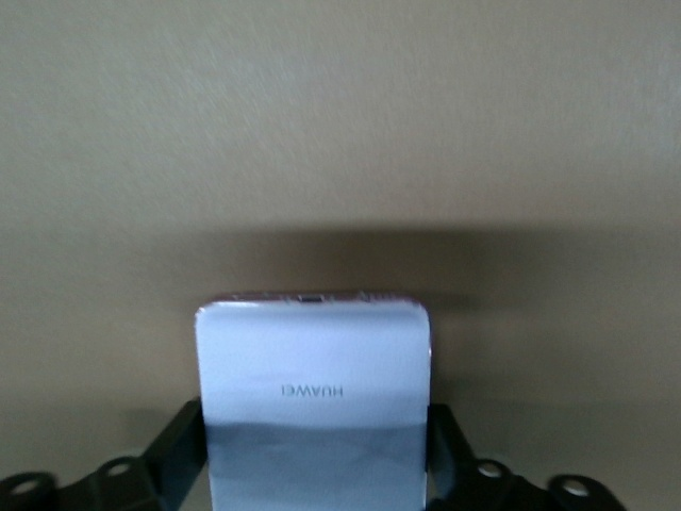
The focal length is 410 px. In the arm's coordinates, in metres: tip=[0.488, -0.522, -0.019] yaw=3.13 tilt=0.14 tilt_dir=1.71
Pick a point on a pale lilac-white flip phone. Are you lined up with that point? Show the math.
Pale lilac-white flip phone: pixel (314, 399)
Spot straight below the gripper: (317, 416)
Error right in the picture ≈ 0.001 m
Error up in the picture ≈ 0.024 m
Picture right, in the arm's axes = (cos(yaw), sin(yaw)) = (cos(3.13), sin(3.13)) = (-1.000, 0.012)
Picture up, in the arm's axes = (-sin(yaw), cos(yaw)) = (-0.012, -1.000)
Move = error right × picture right + error up × picture up = 0.001 × (-1.000, 0.012) + 0.024 × (-0.012, -1.000) = (-0.001, -0.024) m
Target = tip + move = (0.488, -0.522) + (-0.001, -0.024) = (0.487, -0.546) m
Distance to move = √((-0.001)² + (-0.024)²) = 0.024 m
Lined up (within 0.02 m)? 0.024 ≥ 0.02, so no
